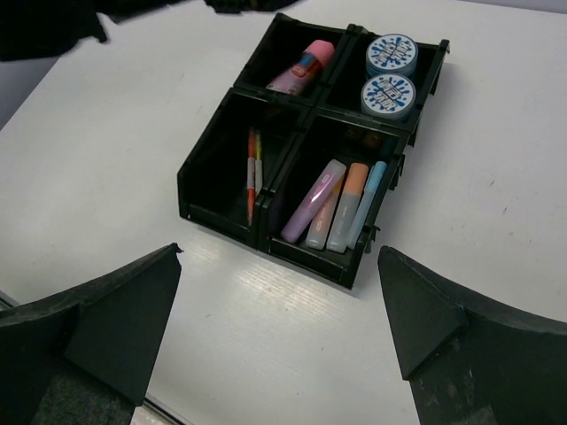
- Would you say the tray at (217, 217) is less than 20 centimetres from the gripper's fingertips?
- no
